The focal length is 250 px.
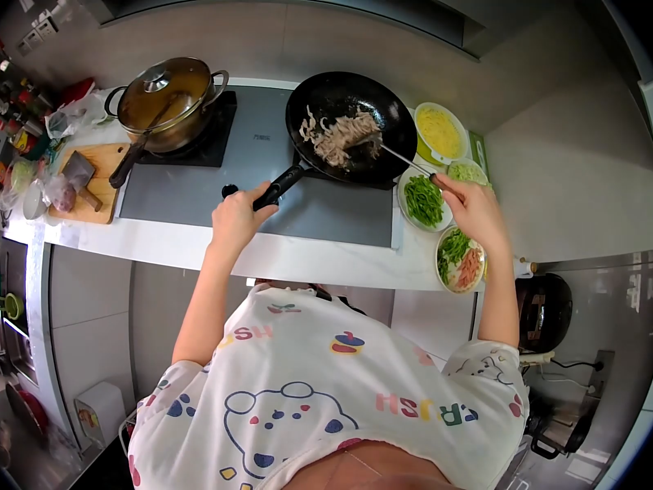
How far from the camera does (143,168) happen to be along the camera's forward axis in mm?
545

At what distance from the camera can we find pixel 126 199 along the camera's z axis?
529 millimetres

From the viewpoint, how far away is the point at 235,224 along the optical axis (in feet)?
1.208

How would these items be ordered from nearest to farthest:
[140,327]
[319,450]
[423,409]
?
[319,450] < [423,409] < [140,327]

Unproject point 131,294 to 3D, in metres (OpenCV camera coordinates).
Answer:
(-1.212, 0.313, 1.197)

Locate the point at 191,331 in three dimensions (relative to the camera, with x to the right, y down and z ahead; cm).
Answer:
(-21.1, 13.8, 33.9)

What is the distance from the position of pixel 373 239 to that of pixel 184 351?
51.4 cm

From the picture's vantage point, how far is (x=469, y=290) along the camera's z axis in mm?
698

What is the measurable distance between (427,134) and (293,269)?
22.45 inches

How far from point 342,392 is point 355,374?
33 millimetres

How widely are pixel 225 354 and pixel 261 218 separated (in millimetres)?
240

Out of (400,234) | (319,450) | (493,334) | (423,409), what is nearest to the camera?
(319,450)

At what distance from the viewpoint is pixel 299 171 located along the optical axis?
480mm

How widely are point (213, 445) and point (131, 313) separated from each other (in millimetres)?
1548

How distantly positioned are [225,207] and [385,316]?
134.1cm

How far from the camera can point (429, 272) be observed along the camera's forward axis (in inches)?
27.10

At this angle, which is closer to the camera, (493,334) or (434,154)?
(493,334)

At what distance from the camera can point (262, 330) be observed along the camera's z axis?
0.300 m

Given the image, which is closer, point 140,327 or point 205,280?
point 205,280

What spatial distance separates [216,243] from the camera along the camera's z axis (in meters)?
0.364

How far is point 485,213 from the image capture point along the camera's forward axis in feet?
1.010

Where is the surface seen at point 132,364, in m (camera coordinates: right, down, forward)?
(-1.242, 0.782, 1.127)

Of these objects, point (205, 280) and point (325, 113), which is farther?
point (325, 113)
